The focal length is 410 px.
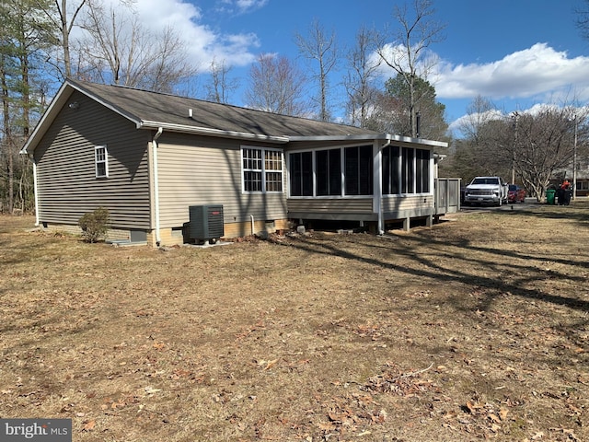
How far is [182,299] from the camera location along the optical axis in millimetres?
6281

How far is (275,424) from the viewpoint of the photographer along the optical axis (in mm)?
2953

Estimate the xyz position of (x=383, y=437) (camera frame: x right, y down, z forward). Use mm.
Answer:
(594, 1449, 2766)

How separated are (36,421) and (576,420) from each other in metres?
3.89

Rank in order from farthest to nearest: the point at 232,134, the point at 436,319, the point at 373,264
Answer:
1. the point at 232,134
2. the point at 373,264
3. the point at 436,319

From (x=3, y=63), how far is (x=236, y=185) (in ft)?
65.3

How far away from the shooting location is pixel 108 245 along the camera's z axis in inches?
444

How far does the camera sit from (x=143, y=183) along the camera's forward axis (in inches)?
437

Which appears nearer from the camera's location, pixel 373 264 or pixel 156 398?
pixel 156 398

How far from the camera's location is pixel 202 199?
39.7ft

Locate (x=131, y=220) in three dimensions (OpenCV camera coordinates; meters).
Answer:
(-4.57, -0.01, 11.57)

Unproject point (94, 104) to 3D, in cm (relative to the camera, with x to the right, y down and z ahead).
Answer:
(-610, -355, 1260)

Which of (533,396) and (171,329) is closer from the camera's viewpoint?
(533,396)

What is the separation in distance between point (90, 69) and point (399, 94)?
28.1m

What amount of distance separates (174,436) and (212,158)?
1022 centimetres

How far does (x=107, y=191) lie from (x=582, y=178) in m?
61.4

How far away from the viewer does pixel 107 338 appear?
471cm

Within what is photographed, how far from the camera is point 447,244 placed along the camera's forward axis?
11242 millimetres

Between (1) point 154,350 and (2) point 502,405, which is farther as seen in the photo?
(1) point 154,350

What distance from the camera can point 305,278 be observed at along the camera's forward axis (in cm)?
757

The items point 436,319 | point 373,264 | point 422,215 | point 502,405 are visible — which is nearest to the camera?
point 502,405

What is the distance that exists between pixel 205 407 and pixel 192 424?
236mm

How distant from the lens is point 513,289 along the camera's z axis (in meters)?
6.48
